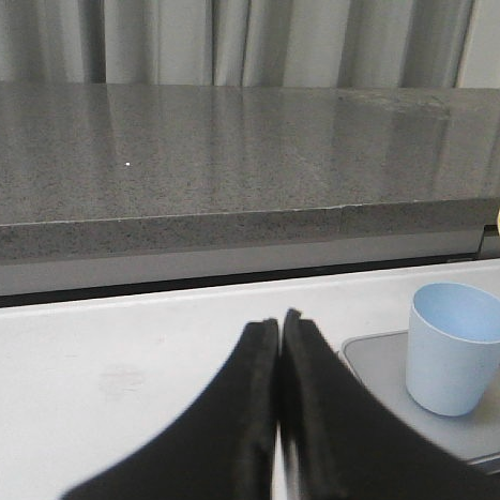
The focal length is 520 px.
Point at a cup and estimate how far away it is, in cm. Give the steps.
Pixel: (463, 327)
Endpoints: (420, 405), (477, 288)
Size in pixels = √((477 - 420)² + (405 - 288)²) = 130 px
Physical size ≈ 10.0 cm
Depth = focal length · physical size / size in pixels = 520 · 10.0 / 130 = 40.0 cm
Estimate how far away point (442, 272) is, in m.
0.67
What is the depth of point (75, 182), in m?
0.60
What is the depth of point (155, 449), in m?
0.07
